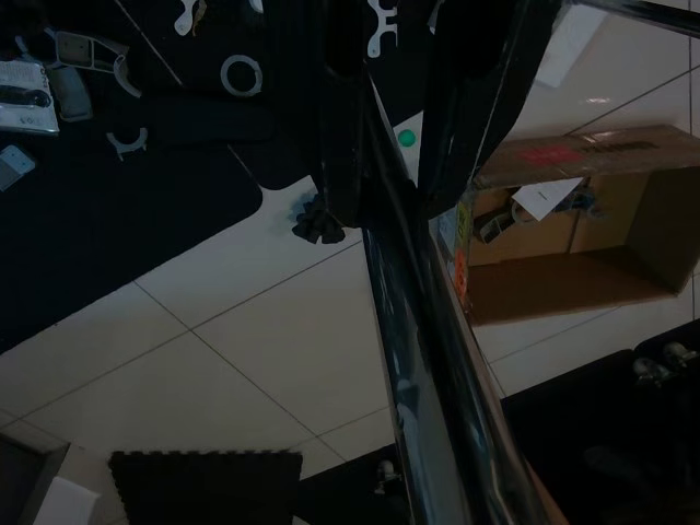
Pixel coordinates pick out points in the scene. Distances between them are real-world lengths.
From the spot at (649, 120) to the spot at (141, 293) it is 92.5 cm.
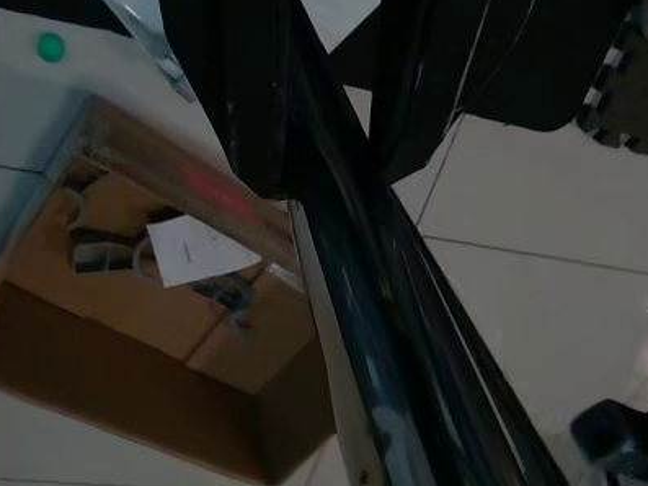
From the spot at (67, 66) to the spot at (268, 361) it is 43.8 cm.
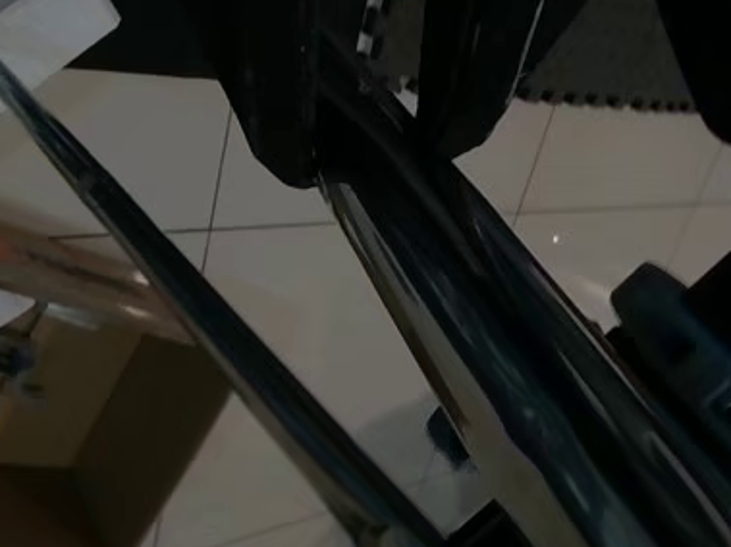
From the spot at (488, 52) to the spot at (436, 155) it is 1.9 cm.
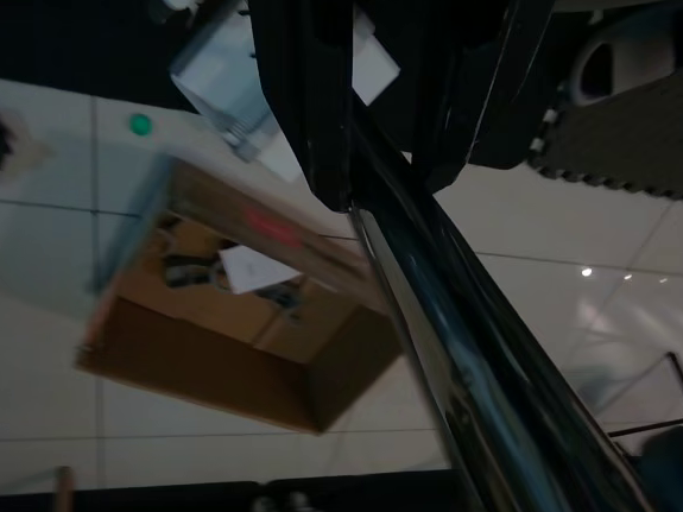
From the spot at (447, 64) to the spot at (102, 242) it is 70.9 cm.
